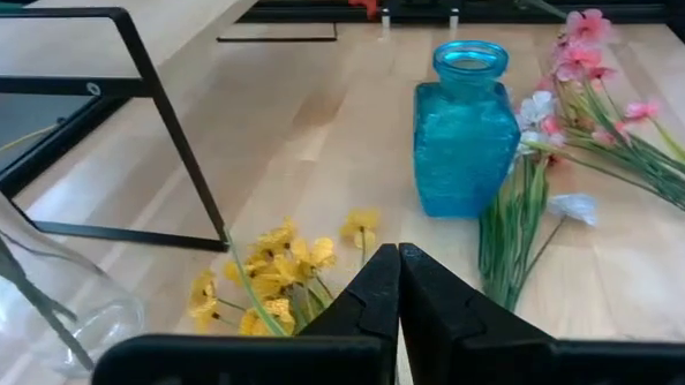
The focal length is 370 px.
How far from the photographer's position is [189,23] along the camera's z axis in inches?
10.32

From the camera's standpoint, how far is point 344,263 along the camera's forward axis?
282 mm

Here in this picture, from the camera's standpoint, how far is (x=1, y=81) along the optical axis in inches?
8.74

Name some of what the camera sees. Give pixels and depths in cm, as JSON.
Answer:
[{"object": "yellow flowers", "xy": [268, 278], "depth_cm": 22.8}]

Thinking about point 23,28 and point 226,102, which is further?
point 226,102

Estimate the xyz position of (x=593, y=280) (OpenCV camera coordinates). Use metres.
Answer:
(0.174, 0.061, 0.251)

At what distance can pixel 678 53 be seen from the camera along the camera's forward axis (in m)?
0.463

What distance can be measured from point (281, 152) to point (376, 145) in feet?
0.320

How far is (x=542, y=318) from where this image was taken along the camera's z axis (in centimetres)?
23.5

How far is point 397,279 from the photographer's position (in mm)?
80

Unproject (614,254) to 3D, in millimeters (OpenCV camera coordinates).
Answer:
(198, 45, 265)

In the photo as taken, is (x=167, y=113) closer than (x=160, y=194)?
Yes

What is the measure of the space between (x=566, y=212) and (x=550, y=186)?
0.037 m

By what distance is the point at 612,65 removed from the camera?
1.500 ft

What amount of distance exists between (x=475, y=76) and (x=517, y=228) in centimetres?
11.9

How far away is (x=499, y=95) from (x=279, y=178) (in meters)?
0.208

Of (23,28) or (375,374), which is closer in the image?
(375,374)

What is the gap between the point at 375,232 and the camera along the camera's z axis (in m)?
0.299
